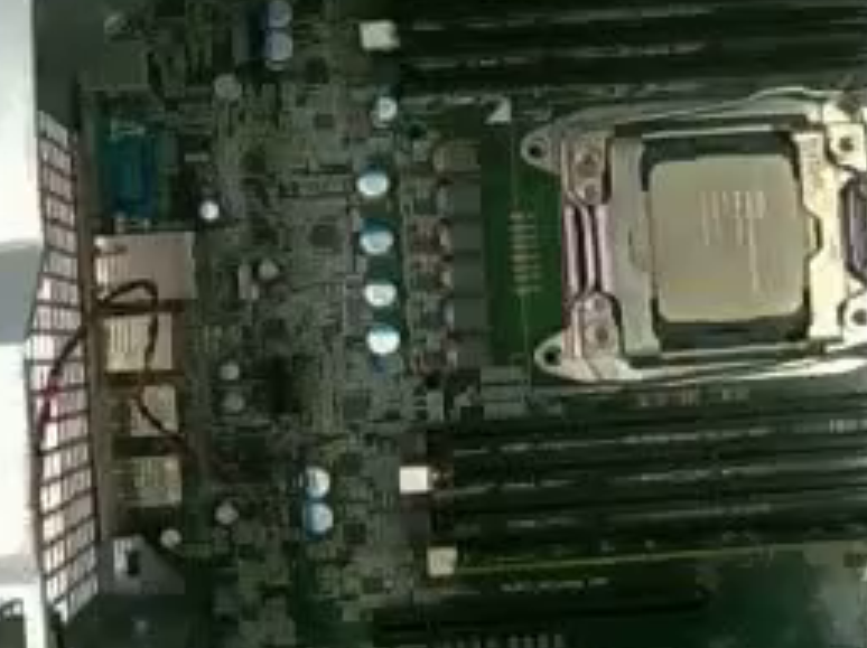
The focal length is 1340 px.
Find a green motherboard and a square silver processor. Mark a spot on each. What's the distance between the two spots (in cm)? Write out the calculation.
Green motherboard: at (687, 371), depth ≈ 35.5 cm
Square silver processor: at (724, 213), depth ≈ 35.2 cm
Offset across the image ≈ 4.3 cm
Depth offset = 35.5 - 35.2 = 0.3 cm
Straight-line distance = √(offset across the image² + depth offset²) = √(4.3² + 0.3²) = 4.3 cm
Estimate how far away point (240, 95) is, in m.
0.36
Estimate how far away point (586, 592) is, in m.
0.35
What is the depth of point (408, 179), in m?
0.36
